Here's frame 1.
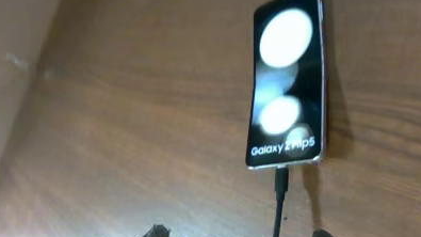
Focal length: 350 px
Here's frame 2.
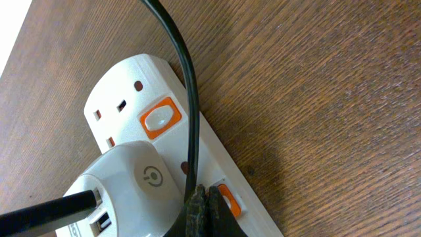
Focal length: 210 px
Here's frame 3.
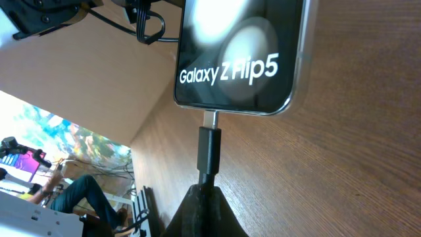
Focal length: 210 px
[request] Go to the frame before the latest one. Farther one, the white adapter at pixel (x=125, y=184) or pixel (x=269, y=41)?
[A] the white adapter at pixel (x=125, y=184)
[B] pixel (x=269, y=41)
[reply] [B]
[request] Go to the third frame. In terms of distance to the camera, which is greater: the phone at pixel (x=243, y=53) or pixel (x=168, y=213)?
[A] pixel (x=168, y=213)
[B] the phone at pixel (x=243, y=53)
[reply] [A]
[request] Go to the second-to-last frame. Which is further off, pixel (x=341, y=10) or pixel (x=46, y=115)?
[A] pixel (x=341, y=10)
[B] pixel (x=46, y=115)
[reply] [B]
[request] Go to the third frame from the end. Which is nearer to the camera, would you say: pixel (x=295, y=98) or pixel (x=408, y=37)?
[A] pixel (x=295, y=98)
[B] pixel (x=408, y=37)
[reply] [B]
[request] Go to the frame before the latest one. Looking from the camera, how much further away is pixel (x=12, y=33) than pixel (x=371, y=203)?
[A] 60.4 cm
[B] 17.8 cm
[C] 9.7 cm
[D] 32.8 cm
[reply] [B]
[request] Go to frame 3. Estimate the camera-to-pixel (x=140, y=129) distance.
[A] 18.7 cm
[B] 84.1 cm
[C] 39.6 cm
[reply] [B]
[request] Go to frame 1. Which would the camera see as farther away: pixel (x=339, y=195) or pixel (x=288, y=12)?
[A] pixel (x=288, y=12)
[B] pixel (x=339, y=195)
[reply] [A]
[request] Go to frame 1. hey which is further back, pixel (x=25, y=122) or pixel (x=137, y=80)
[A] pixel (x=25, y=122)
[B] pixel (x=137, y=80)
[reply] [A]
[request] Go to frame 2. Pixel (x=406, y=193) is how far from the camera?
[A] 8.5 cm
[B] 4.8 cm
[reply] [A]
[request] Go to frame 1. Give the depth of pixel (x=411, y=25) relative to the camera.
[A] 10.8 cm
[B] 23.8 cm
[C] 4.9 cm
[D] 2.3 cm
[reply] [B]
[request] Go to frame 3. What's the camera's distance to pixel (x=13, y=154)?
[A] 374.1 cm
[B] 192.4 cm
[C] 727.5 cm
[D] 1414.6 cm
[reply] [B]
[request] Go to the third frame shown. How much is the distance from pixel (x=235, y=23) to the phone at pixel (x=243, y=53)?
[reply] 1.4 cm.
